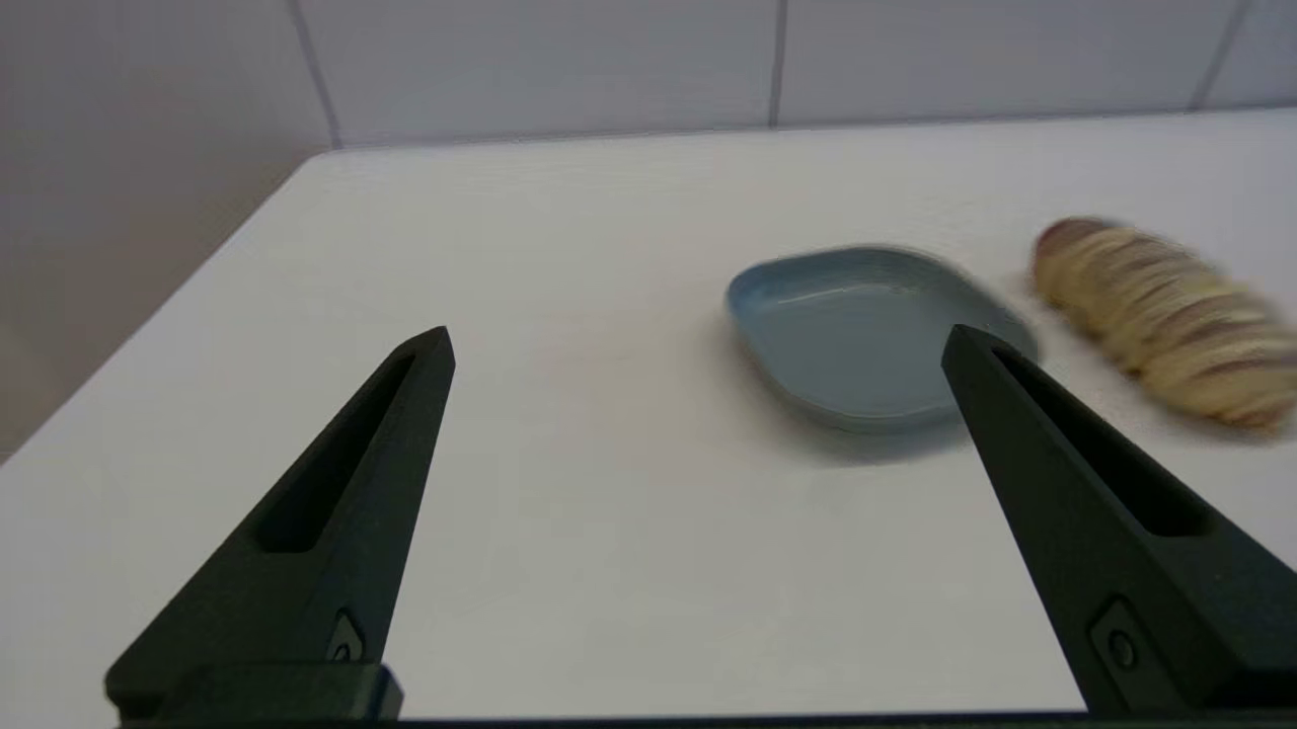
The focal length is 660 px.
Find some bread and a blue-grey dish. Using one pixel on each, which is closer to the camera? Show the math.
Bread: at (1187, 330), depth ≈ 28.6 cm
Blue-grey dish: at (844, 312), depth ≈ 35.9 cm
Compare the depths: 28.6 < 35.9
Answer: bread
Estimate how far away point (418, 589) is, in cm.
23.7
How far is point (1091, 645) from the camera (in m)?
0.080
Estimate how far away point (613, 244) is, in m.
0.441
